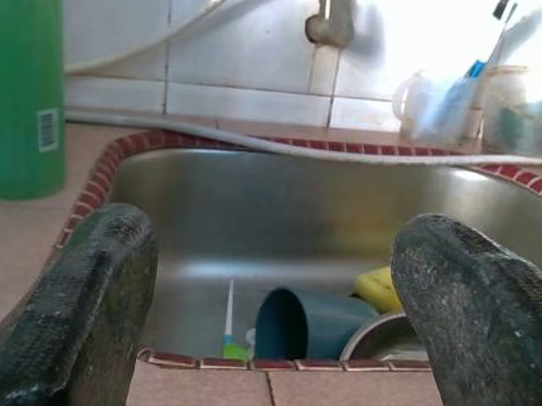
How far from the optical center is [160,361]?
0.198 m

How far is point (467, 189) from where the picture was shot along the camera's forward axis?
0.546m

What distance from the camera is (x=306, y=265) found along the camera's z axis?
1.825ft

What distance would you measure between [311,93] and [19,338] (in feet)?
1.796

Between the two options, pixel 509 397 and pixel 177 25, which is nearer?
pixel 509 397

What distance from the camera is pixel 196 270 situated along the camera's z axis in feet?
1.714

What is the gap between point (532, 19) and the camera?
59.6 cm

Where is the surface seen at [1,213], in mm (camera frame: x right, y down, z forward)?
(-160, 6, 293)

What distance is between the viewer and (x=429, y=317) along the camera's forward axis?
0.092 m

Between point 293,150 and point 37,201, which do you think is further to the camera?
point 293,150

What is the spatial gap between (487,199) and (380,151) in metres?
0.121

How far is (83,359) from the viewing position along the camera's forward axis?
0.201ft

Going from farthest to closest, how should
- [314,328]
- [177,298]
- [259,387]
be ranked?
1. [177,298]
2. [314,328]
3. [259,387]

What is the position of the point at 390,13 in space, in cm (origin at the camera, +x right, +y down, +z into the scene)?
(13.0, -20.9, 56.2)

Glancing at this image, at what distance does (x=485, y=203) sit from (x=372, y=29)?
22.4 cm

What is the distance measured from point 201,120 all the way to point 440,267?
0.487m

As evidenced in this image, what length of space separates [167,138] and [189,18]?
0.129 meters

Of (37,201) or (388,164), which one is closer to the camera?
(37,201)

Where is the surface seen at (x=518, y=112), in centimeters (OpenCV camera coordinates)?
(24.9, -9.1, 52.6)

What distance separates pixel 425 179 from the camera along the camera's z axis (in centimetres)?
54.3

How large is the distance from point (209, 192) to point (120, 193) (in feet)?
0.353

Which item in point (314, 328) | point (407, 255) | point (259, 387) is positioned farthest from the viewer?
point (314, 328)

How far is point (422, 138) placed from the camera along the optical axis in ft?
1.857
